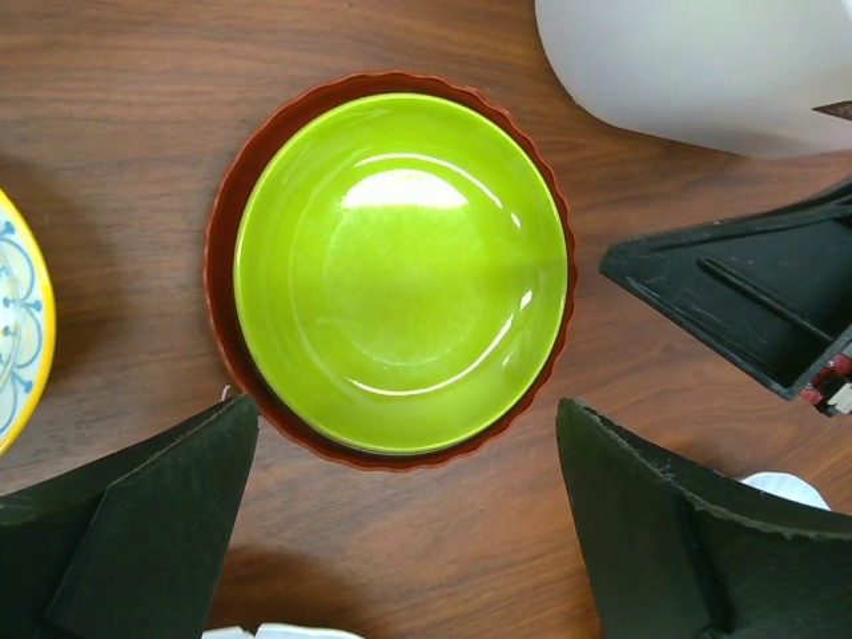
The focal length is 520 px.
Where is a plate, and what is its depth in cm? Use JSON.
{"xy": [401, 265], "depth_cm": 23.3}
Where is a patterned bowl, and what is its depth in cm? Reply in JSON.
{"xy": [28, 309], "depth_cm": 14.7}
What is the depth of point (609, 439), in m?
0.11
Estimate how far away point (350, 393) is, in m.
0.22
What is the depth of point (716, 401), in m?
0.34
